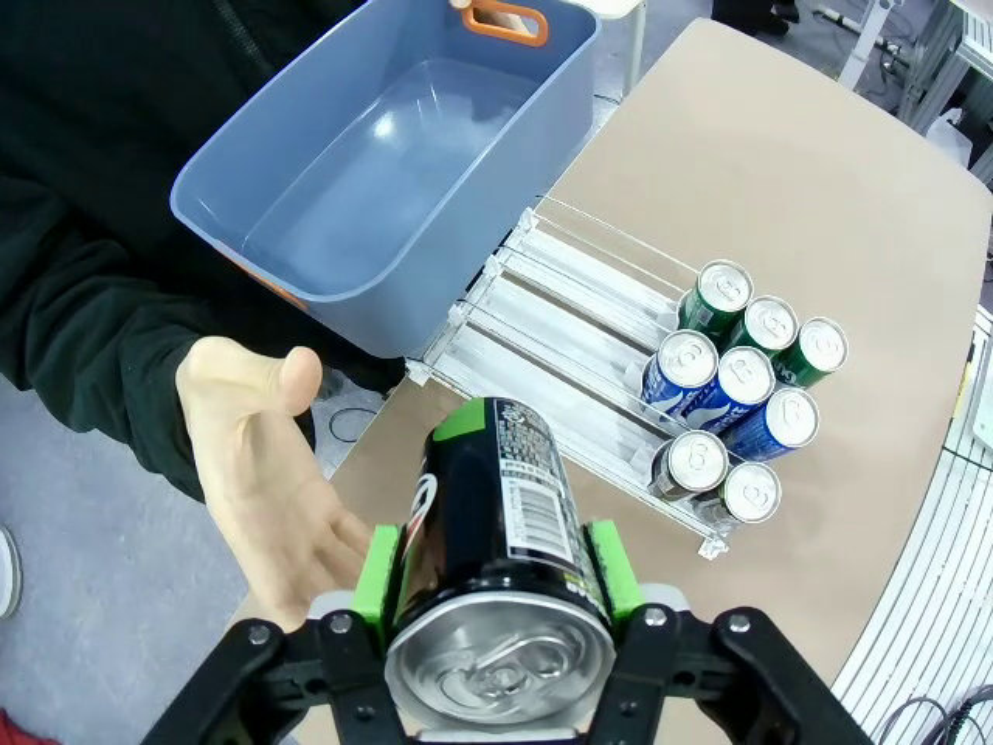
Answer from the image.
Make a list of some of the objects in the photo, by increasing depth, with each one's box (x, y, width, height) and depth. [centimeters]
- blue soda can: [723, 388, 96, 73]; 42.5 cm
- green soda can: [771, 317, 78, 71]; 44.0 cm
- blue soda can: [683, 346, 93, 89]; 44.2 cm
- blue soda can: [641, 331, 77, 85]; 45.4 cm
- green soda can: [726, 295, 73, 62]; 45.4 cm
- green soda can: [680, 259, 73, 82]; 46.9 cm
- white wire rack: [833, 309, 160, 436]; 57.4 cm
- white wire rack: [410, 197, 319, 362]; 61.9 cm

